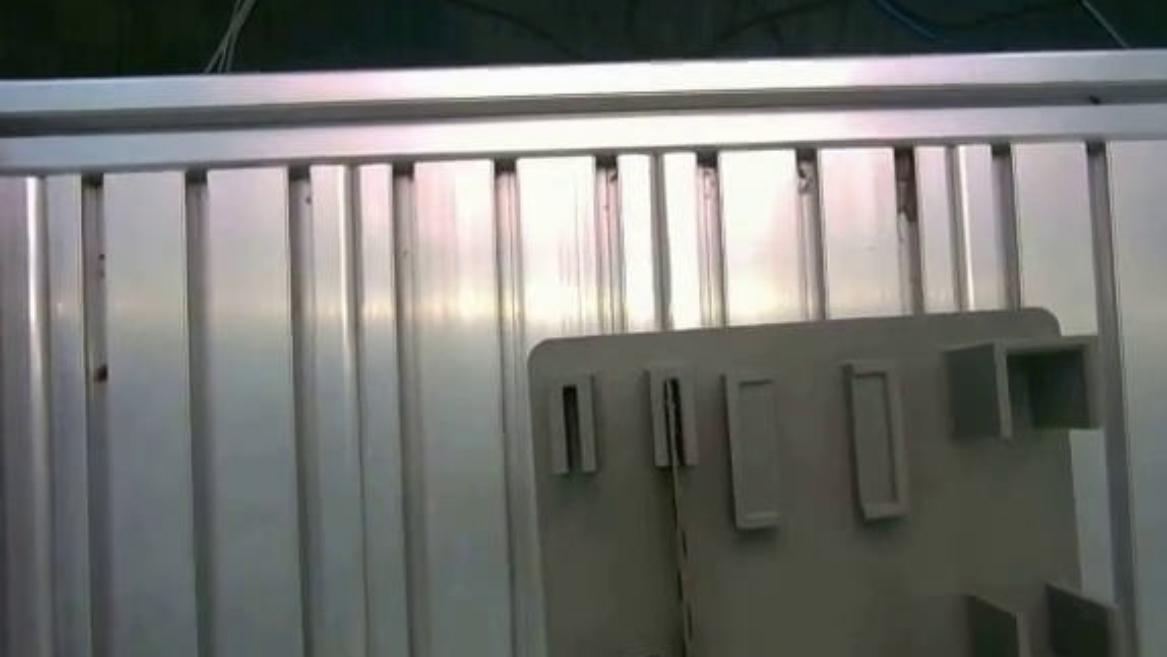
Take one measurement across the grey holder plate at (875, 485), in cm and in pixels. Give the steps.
Real span ≈ 20.4 cm
Opposite edges: (547, 602), (1076, 561)
Span in pixels = sqrt((1076 - 547)^2 + (602 - 561)^2) = 531 px
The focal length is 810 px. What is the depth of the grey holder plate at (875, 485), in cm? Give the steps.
Depth = focal length * real span / span in pixels = 810 * 20.4 / 531 = 31.1 cm
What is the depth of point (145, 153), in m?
0.307
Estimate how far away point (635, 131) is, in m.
0.317
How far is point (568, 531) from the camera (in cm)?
30.2
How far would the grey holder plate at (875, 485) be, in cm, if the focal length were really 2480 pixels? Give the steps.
Depth = focal length * real span / span in pixels = 2480 * 20.4 / 531 = 95.3 cm
